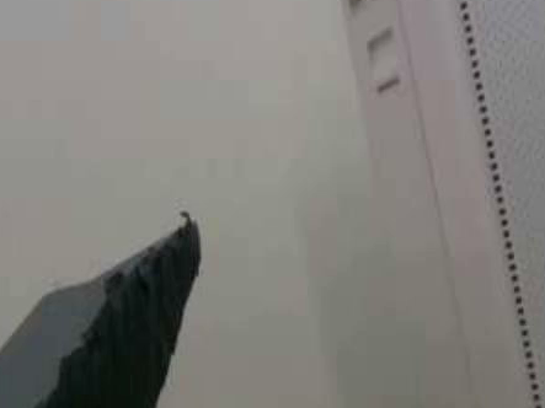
Which of these is closer to the viewer: the surface at (x=325, y=117) or the surface at (x=6, y=114)?
Answer:
the surface at (x=6, y=114)
Pick the farther one: the surface at (x=459, y=288) or the surface at (x=135, y=1).
Answer:
the surface at (x=135, y=1)
Which of the two, the surface at (x=4, y=211) or the surface at (x=276, y=272), is further from the camera?
Answer:
the surface at (x=276, y=272)
How far away from the viewer does the surface at (x=113, y=81) sit (feet)?
Answer:
4.0 ft
Based on this photo, what's the distance between the surface at (x=135, y=1) and the surface at (x=113, y=81) (feet)?
Answer:
0.4 ft
What is the distance between the surface at (x=325, y=117) and the surface at (x=276, y=272), measured point to point (feet)?
Answer:
1.0 ft
How much is the distance from the surface at (x=459, y=288) to the surface at (x=6, y=114) (feet)?
Answer:
2.6 ft
